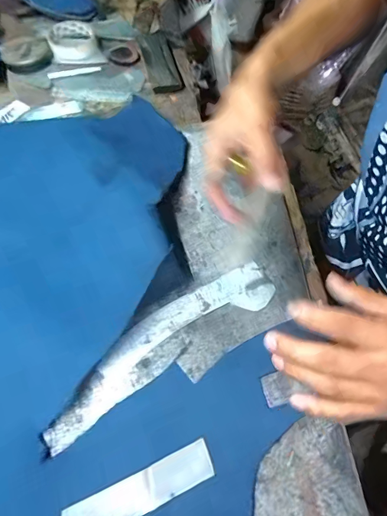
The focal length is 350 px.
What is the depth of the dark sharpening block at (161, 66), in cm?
65.0
